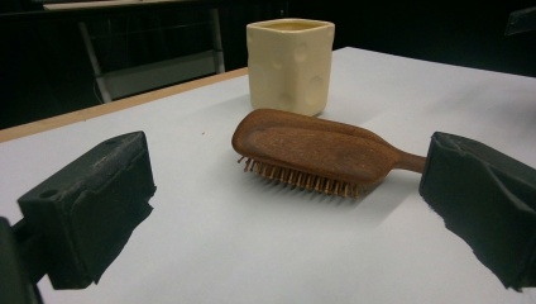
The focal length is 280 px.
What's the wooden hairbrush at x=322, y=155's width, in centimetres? 6.4 cm
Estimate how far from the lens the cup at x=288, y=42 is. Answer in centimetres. 28.0 cm
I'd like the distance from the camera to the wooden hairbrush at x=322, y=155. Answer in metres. 0.213 m
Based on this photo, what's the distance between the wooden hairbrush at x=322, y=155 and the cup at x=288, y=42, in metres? 0.134 m
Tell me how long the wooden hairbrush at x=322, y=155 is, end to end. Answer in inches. 5.0 in
